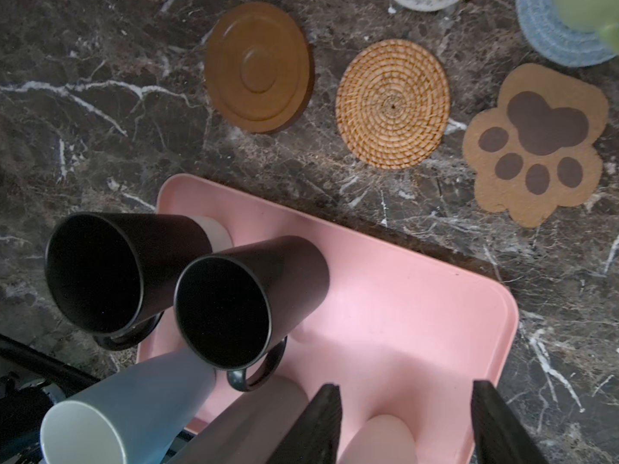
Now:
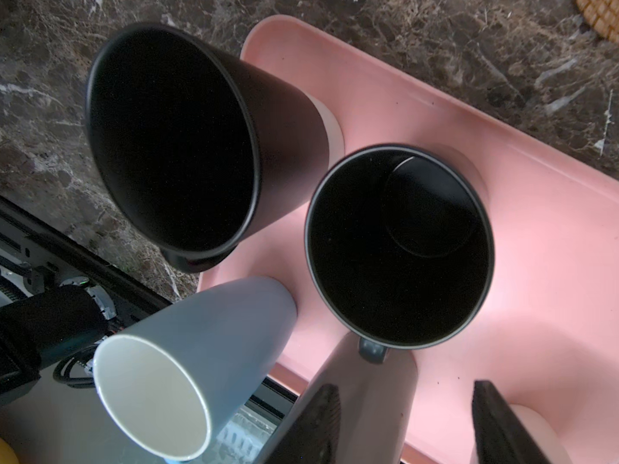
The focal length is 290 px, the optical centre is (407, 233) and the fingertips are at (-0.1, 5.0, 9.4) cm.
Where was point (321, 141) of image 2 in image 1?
[205, 247]
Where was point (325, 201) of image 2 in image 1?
[188, 290]
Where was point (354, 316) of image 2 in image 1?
[210, 357]
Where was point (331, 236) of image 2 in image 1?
[200, 310]
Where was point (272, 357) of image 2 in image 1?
[189, 412]
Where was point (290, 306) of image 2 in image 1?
[209, 373]
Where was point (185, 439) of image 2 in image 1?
out of view
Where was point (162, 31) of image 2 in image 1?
[87, 215]
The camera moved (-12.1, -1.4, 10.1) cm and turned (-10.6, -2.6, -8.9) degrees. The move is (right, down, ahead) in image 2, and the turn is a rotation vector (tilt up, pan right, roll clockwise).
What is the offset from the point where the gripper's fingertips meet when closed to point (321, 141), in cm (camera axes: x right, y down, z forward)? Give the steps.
Match in image 1: (205, 247)
Lens distortion: small
With the camera's turn undone = (205, 247) rotated by (10.6, 2.6, 8.9) degrees = (225, 163)
Shift in x = 225 − 321 = -96 px
Pixels from centre = 225 − 407 = -182 px
Depth = (focal length × move right − pixels from centre × move ahead) / shift = (290 × (-12.1) − (-182) × 10.1) / (-96) = (-3509 − (-1838.2)) / (-96) = -1670.8 / (-96) = 17.4 cm
Right of the camera ≈ -5.2 cm
Down from the camera ≈ -5.2 cm
Offset = (right, down, depth) − fingertips = (-5.2, -5.2, 17.4) − (-0.1, 5.0, 9.4) = (-5.1, -10.2, 8.0) cm
Is that point where the fingertips would close? no
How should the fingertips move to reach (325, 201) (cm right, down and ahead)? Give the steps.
Match in image 1: (188, 290)
Lens distortion: small
With the camera's turn undone = (188, 290) rotated by (10.6, 2.6, 8.9) degrees = (208, 203)
Shift in x = 208 − 325 = -117 px
Pixels from centre = 208 − 407 = -199 px
Depth = (focal length × move right − pixels from centre × move ahead) / shift = (290 × (-12.1) − (-199) × 10.1) / (-117) = (-3509 − (-2009.9)) / (-117) = -1499.1 / (-117) = 12.8 cm
Right of the camera = (x − centre x) × depth / focal length = (325 − 407) × 12.8 / 290 = -3.6 cm
Down from the camera = (y − centre y) × depth / focal length = (201 − 233) × 12.8 / 290 = -1.4 cm
Offset = (right, down, depth) − fingertips = (-3.6, -1.4, 12.8) − (-0.1, 5.0, 9.4) = (-3.5, -6.4, 3.4) cm
Is that point where the fingertips would close? no
